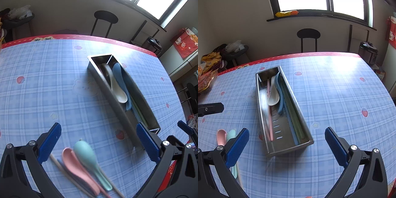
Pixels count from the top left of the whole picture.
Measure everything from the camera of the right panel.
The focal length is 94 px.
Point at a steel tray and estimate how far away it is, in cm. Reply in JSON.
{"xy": [302, 121], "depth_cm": 19.1}
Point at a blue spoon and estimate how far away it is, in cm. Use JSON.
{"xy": [279, 92], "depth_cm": 27.8}
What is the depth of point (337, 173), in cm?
13.9
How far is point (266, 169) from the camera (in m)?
0.175
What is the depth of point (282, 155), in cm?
19.1
